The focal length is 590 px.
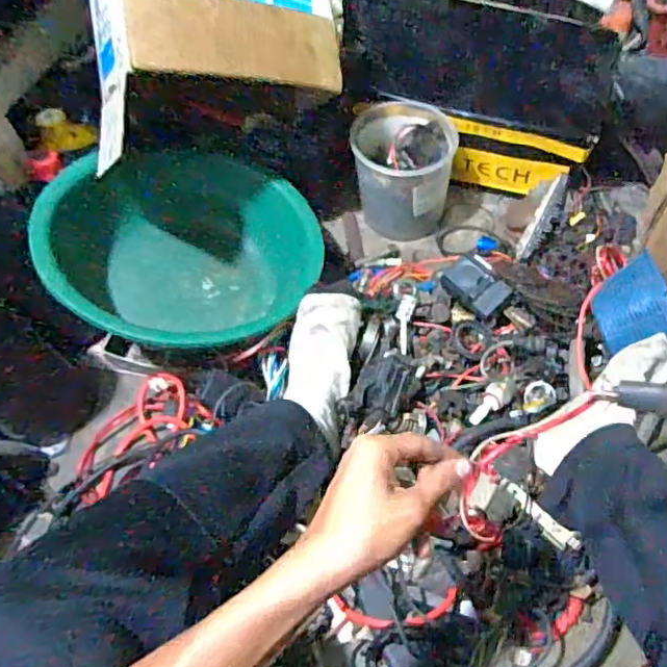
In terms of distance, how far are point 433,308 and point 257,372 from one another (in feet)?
0.906

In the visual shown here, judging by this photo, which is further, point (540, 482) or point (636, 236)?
point (636, 236)

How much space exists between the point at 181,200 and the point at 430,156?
387 mm

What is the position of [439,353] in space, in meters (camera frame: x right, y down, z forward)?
(0.166, 0.029, 0.854)

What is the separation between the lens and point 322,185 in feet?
3.315

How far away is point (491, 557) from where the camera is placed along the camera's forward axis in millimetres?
694

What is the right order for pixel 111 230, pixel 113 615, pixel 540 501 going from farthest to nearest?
pixel 111 230
pixel 113 615
pixel 540 501

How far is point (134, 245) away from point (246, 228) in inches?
6.45

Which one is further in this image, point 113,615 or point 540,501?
point 113,615

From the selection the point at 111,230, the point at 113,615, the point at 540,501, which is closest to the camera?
the point at 540,501

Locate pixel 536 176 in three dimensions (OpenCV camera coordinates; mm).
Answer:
(367, -279, 992)

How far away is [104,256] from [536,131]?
0.687m

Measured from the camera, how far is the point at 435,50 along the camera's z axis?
2.976ft

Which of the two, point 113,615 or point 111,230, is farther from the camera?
point 111,230

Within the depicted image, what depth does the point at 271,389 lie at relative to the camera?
32.18 inches

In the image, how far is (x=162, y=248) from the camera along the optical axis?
92.7 centimetres

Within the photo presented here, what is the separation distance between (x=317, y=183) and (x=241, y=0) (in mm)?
316

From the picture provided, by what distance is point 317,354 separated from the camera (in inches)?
30.91

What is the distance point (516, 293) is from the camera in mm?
871

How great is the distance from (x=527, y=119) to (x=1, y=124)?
74.1 cm

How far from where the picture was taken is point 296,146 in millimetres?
967

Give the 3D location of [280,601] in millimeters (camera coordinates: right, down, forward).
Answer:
(-26, 158, 357)

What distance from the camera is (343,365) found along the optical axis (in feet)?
2.578
